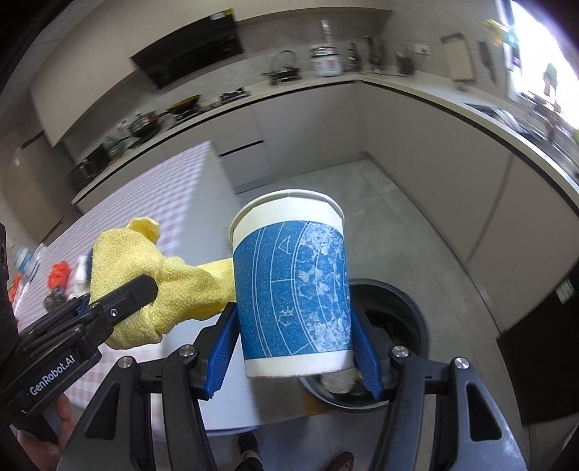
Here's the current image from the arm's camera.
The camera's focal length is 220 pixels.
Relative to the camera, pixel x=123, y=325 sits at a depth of 10.4cm.
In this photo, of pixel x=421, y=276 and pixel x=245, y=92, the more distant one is pixel x=245, y=92.
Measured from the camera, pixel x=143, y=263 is 12.1cm away.
